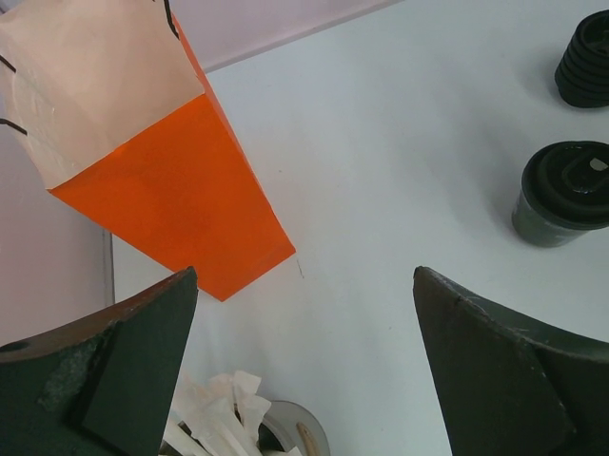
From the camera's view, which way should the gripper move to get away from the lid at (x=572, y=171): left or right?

left

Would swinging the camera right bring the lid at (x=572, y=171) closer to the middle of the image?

yes

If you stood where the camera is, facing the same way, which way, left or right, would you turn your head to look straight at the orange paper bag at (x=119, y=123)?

left

